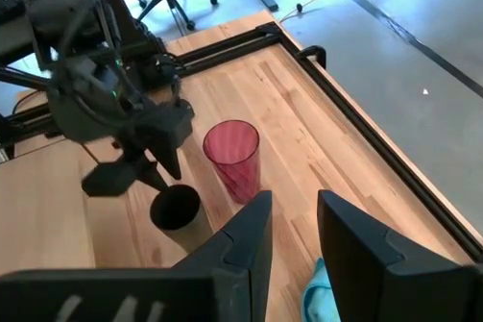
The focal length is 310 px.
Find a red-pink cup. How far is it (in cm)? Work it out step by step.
Position in the image: (231, 138)
Edges: (216, 172), (257, 148)
Apparent size = sqrt((257 - 216)^2 + (172 - 148)^2) = 48 px
Physical size: about 8.2 cm
Distance from the camera = focal length * physical size / apparent size = 310 * 8.2 / 48 = 53.0 cm
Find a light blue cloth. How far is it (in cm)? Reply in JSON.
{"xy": [315, 303], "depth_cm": 45.1}
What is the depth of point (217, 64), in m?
0.866
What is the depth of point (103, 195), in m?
0.363
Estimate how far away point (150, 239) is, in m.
0.575
